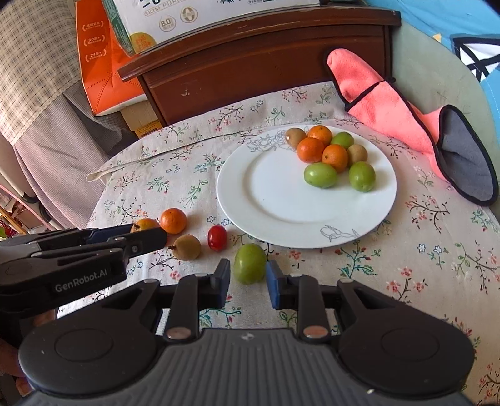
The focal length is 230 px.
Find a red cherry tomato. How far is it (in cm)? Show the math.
Location: (217, 236)
Opposite edges: (217, 225), (217, 251)
Size in pixels = 251 - 225 = 26 px
Actual size ≈ 2.6 cm
Distance = focal length · actual size / size in pixels = 230 · 2.6 / 26 = 23.0 cm
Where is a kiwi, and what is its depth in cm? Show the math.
Location: (186, 248)
Opposite edges: (177, 238), (196, 258)
Size in pixels = √((196 - 177)² + (258 - 238)²) = 28 px
Actual size ≈ 2.7 cm
Distance = focal length · actual size / size in pixels = 230 · 2.7 / 28 = 22.2 cm
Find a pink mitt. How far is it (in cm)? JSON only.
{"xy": [438, 146], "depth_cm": 22.4}
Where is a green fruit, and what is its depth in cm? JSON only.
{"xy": [250, 258], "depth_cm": 17.4}
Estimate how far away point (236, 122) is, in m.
0.363
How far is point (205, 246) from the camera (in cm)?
23.7
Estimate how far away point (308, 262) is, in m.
0.196
